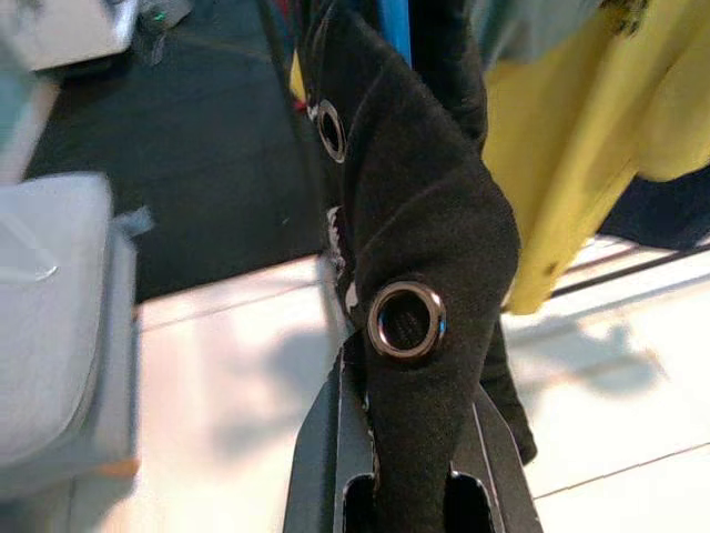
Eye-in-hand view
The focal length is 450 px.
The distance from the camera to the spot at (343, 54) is 0.096 m.
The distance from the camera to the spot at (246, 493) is 0.689 m.
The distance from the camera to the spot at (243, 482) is 0.701 m.
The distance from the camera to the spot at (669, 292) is 0.840 m.
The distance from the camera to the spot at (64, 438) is 0.487 m.
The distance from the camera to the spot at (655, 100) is 0.372 m.
